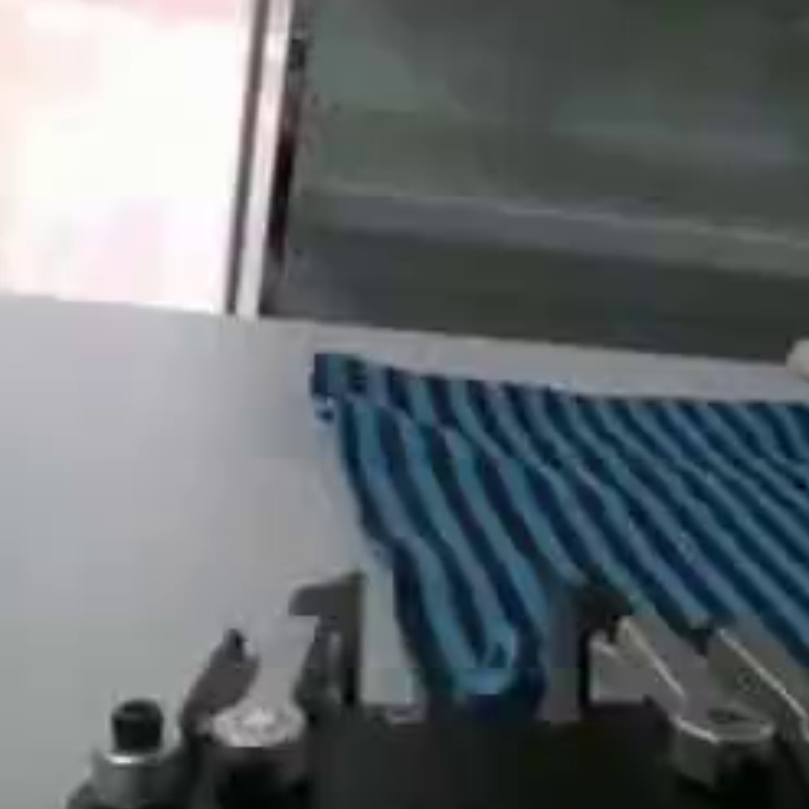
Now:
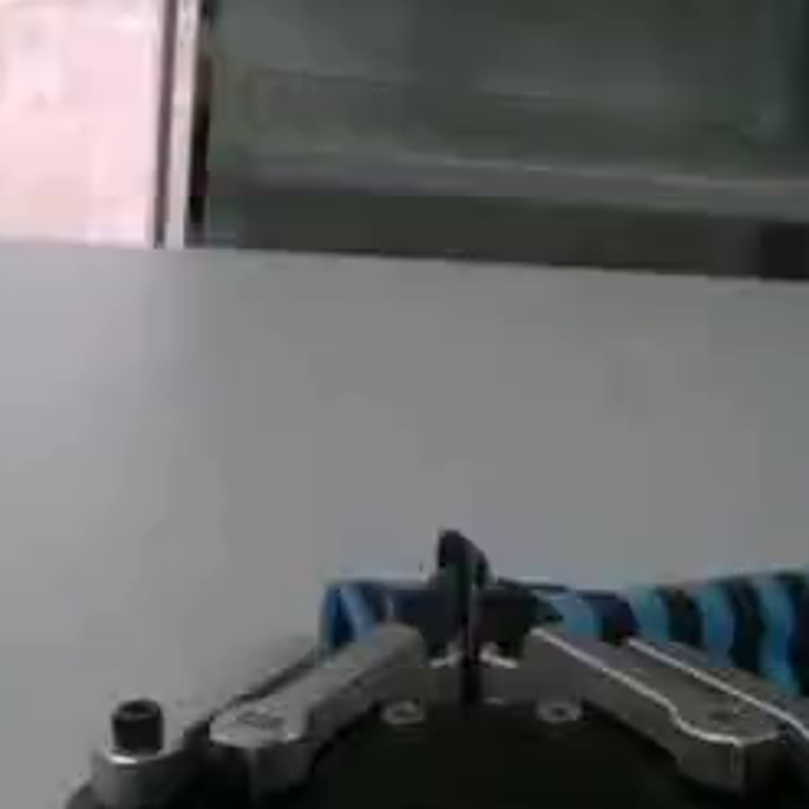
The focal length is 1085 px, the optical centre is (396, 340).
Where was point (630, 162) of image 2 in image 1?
[740, 219]
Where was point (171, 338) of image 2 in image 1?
[235, 435]
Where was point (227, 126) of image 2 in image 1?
[311, 163]
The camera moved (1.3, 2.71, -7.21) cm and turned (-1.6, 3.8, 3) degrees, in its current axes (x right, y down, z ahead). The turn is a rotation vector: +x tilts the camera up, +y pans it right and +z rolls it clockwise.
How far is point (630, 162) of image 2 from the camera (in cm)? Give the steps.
In image 1: (740, 219)
Lens distortion: small
Corrected for the turn = (740, 219) rotated by (1.6, -3.8, -3) degrees = (656, 175)
Shift in x = 656 − 630 = 26 px
Pixels from centre = 656 − 396 = 260 px
Depth = (focal length × move right − pixels from centre × move ahead) / shift = (1085 × 1.3 − 260 × (-7.21)) / 26 = (1410.5 − (-1874.6)) / 26 = 3285.1 / 26 = 126.3 cm
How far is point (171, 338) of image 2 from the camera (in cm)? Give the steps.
In image 1: (235, 435)
Lens distortion: small
Corrected for the turn = (235, 435) rotated by (1.6, -3.8, -3) degrees = (166, 416)
Shift in y = 416 − 338 = 78 px
Pixels from centre = 416 − 340 = 76 px
Depth = (focal length × move down − pixels from centre × move ahead) / shift = (1085 × 2.71 − 76 × (-7.21)) / 78 = (2940.35 − (-547.96)) / 78 = 3488.31 / 78 = 44.7 cm
